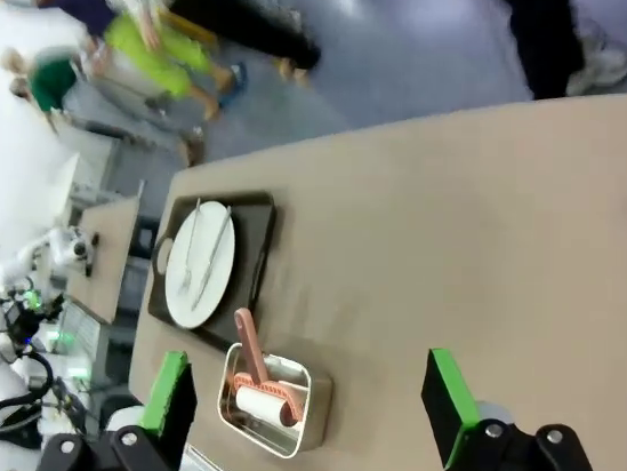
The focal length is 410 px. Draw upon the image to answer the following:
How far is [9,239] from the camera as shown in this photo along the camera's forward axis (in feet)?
11.072

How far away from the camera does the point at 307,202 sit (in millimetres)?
654

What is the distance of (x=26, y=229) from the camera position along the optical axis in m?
3.524

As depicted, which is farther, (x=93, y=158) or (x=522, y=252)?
(x=93, y=158)

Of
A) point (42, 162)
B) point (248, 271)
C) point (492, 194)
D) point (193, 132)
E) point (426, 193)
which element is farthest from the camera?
point (42, 162)

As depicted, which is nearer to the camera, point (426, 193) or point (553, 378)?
point (553, 378)

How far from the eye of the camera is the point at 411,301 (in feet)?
1.572

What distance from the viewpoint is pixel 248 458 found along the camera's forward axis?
0.592 m

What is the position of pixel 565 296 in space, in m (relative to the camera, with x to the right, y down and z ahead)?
(0.250, 0.058, 0.355)

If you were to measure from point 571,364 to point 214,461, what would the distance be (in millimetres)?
597

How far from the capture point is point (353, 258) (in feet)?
1.832

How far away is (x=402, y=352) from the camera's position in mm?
468

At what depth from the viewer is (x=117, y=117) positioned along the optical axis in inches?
119.41

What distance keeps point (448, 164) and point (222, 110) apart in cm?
286.5

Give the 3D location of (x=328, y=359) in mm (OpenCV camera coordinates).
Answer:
(20, 166, 542)

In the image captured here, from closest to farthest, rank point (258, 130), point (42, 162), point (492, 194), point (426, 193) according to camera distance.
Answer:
point (492, 194), point (426, 193), point (258, 130), point (42, 162)

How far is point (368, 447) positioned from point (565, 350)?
261 mm

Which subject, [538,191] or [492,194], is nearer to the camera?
[538,191]

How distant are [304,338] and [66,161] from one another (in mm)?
4332

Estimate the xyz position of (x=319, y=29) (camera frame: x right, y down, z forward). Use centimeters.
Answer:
(3.5, -134.3, 248.3)

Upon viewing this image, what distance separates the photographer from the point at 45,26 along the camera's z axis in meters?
3.537

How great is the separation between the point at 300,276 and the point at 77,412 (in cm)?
169.0

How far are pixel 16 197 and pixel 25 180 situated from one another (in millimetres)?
206
